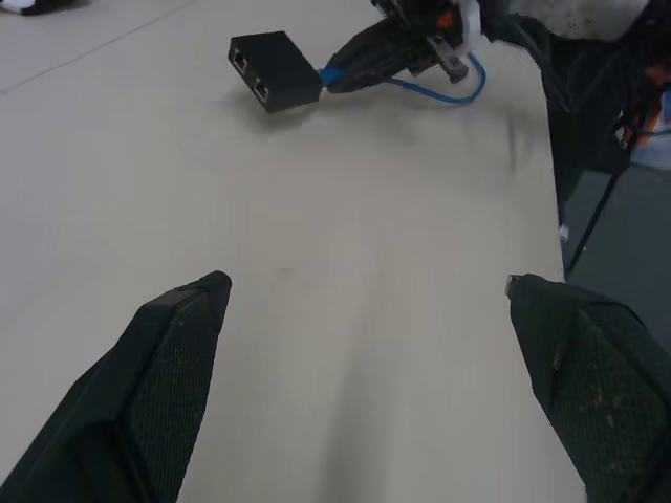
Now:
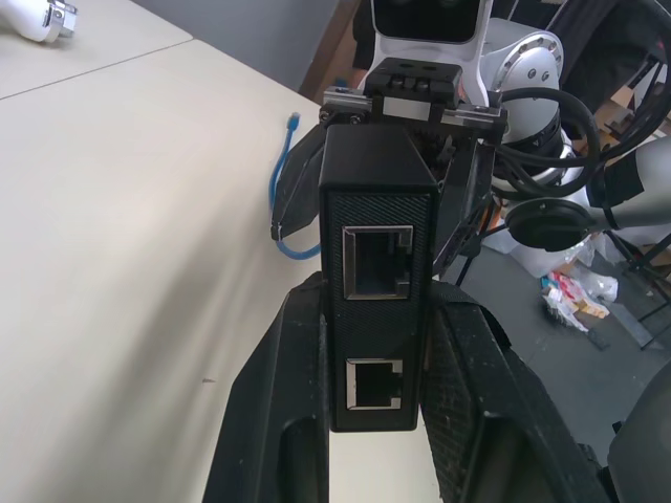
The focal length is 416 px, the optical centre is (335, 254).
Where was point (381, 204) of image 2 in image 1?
moved
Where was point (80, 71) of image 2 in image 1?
[135, 24]
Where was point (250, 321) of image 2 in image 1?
[291, 226]
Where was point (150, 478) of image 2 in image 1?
hidden
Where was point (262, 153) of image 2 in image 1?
hidden
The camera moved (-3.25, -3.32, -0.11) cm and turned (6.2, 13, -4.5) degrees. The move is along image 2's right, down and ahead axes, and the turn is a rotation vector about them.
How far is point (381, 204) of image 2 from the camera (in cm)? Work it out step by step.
Match in image 1: it moved, so can't triangulate
Depth by eye ~ 7.4 cm
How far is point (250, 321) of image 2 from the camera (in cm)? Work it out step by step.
Match in image 1: (291, 226)
Lens distortion: small
Without the rotation = (291, 226) rotated by (-6.2, -13, 4.5) degrees = (192, 264)
Shift in x = 192 - 250 = -58 px
Pixels from centre = 192 - 335 = -143 px
Depth = (focal length * move right - pixels from centre * move ahead) / shift = (416 * (-3.25) - (-143) * (-0.11)) / (-58) = (-1352 - 15.73) / (-58) = -1367.73 / (-58) = 23.6 cm
